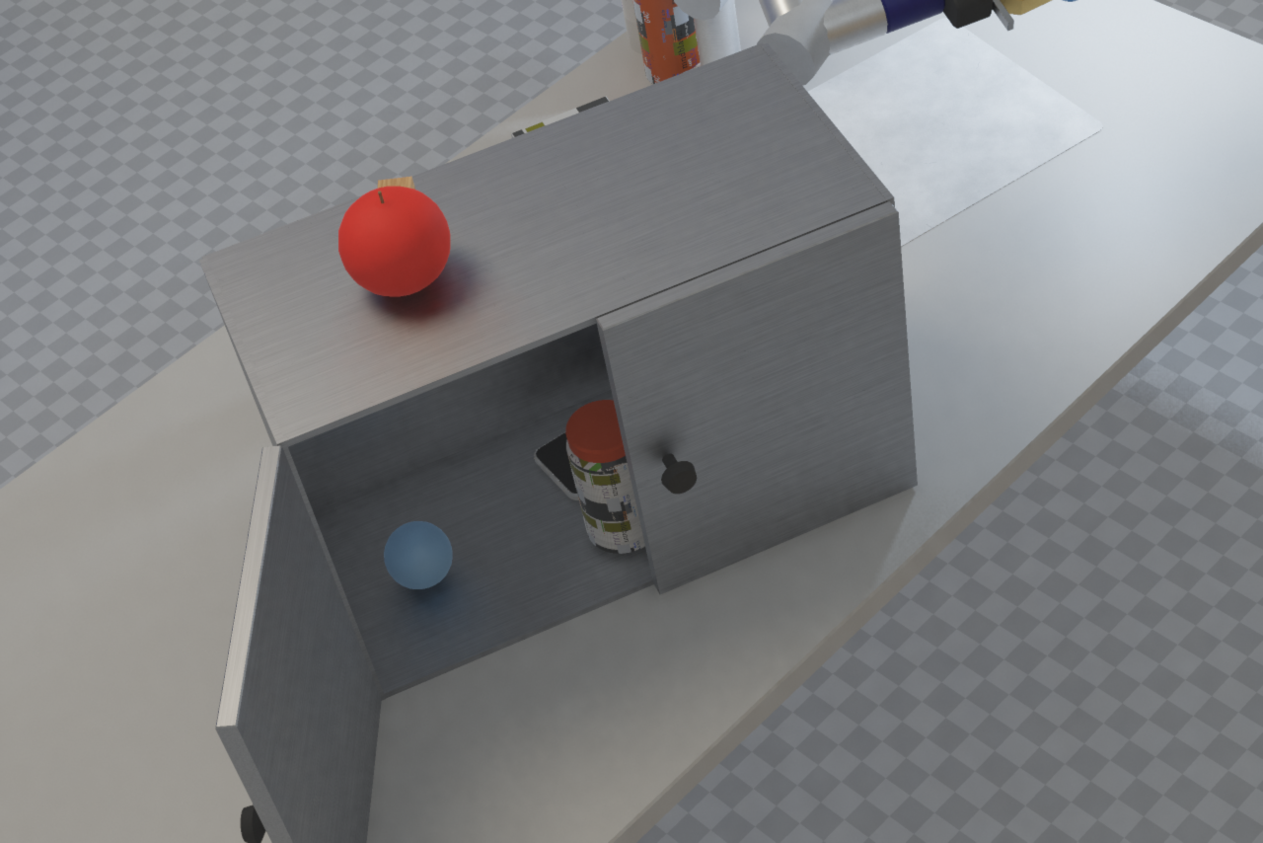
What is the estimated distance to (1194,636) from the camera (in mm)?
2383

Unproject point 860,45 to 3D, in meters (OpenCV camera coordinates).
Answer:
(0.237, -0.388, 2.205)

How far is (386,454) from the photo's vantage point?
1.856 m

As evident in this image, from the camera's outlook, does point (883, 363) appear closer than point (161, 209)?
Yes

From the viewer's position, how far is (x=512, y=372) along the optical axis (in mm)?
1851

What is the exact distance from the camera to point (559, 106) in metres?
2.209

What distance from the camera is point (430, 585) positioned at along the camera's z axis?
5.800 feet

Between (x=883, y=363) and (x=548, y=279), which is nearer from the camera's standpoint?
(x=548, y=279)

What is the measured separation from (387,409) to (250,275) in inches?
9.34

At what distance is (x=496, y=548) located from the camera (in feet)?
5.925

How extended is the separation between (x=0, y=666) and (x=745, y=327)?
0.712 m

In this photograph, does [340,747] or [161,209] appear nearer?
[340,747]

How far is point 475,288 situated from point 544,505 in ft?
1.014

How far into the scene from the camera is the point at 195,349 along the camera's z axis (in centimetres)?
203.7

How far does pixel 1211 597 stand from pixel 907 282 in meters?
0.690

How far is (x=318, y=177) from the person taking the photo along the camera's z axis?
315.4 centimetres

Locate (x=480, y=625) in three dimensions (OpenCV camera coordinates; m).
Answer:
(-0.124, 0.167, 1.752)
